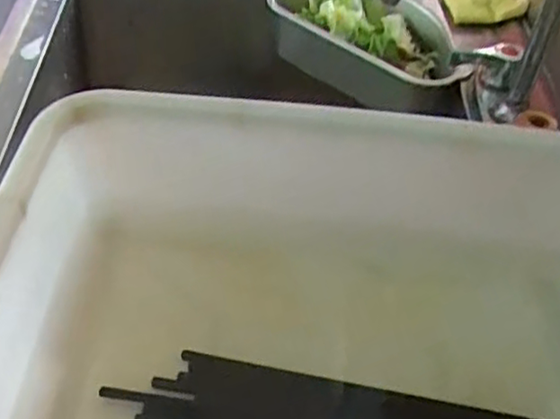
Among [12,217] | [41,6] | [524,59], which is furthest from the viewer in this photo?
[41,6]

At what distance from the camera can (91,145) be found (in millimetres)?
422

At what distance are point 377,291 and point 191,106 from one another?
0.567ft

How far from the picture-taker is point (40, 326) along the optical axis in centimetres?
38.7

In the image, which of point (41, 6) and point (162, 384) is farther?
point (41, 6)

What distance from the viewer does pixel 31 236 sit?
0.381 m

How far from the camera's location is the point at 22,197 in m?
0.372

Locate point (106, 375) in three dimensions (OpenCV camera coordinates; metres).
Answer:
(-0.107, 0.103, 0.396)

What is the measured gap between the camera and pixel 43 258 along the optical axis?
1.286 feet

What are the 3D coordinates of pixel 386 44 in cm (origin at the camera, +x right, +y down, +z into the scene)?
(10.6, -16.8, 68.6)

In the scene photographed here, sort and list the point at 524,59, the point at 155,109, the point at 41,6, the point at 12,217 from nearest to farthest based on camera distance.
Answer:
the point at 12,217, the point at 155,109, the point at 524,59, the point at 41,6

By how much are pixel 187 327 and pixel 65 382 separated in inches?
3.31

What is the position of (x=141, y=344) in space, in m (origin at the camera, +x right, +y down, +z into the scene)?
(-0.089, 0.087, 0.415)

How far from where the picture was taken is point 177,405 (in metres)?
0.387

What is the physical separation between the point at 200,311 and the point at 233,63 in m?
0.501

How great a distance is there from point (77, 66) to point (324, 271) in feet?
1.508

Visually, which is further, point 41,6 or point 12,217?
point 41,6

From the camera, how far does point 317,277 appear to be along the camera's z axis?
0.442 m

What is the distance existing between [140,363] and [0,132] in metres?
0.265

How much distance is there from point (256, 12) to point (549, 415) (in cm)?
54.0

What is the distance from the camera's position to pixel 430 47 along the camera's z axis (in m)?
0.702

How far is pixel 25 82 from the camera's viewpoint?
1.839 feet
